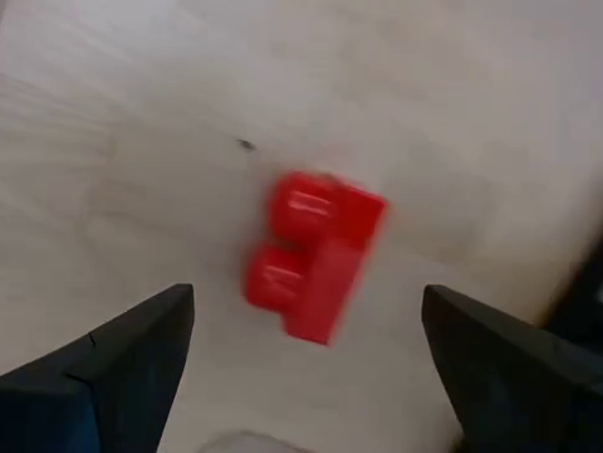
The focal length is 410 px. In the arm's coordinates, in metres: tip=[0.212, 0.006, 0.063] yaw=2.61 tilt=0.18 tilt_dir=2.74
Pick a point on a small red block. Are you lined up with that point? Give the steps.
Small red block: at (312, 256)
Spot straight below the gripper: (271, 225)
Offset right in the picture ~ 0.014 m
Offset up in the picture ~ -0.010 m
Picture right, in the arm's axes = (cos(yaw), sin(yaw)) = (cos(2.61), sin(2.61)) = (-0.862, 0.507)
Picture up, in the arm's axes = (-sin(yaw), cos(yaw)) = (-0.507, -0.862)
Move = offset right * picture right + offset up * picture up = 0.014 * (-0.862, 0.507) + (-0.010) * (-0.507, -0.862) = (-0.007, 0.016) m
Goal = tip + move = (0.212, 0.006) + (-0.007, 0.016) = (0.205, 0.022) m
Length of the move = sqrt((-0.007)**2 + 0.016**2) = 0.017 m
Lined up (within 0.02 m)? 0.017 < 0.02, so yes
